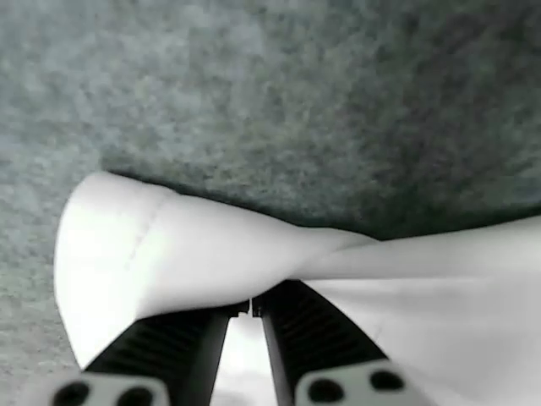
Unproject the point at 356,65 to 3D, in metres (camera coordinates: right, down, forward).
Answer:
(0.018, -0.025, 0.071)

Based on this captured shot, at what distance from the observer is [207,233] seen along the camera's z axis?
0.10 m

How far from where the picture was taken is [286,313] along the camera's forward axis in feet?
0.32

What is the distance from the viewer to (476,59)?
0.07 metres

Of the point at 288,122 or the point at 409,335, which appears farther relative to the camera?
the point at 409,335

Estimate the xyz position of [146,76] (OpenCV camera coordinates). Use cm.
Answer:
(-2.2, -2.4, 7.5)

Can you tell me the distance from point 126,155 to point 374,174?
58 millimetres

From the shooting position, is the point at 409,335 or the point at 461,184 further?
the point at 409,335

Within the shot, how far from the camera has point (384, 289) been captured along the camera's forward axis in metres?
0.11

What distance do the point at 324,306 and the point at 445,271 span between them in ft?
0.11

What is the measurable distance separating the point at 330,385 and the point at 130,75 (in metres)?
0.07

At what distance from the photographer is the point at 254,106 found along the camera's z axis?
3.08 inches

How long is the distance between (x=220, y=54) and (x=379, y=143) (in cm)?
3.8

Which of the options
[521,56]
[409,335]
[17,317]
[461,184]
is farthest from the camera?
[17,317]

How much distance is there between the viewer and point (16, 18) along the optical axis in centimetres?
6.9

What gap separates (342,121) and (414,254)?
0.04 meters

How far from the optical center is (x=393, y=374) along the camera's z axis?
7.6cm

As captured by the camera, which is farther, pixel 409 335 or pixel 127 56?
pixel 409 335

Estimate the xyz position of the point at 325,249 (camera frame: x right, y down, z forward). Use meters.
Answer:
(0.017, 0.013, 0.100)

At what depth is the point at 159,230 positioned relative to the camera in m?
0.10

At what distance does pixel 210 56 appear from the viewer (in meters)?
0.07

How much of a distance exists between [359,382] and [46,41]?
0.09 m

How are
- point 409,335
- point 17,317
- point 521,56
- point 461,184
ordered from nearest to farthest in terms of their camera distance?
point 521,56
point 461,184
point 409,335
point 17,317
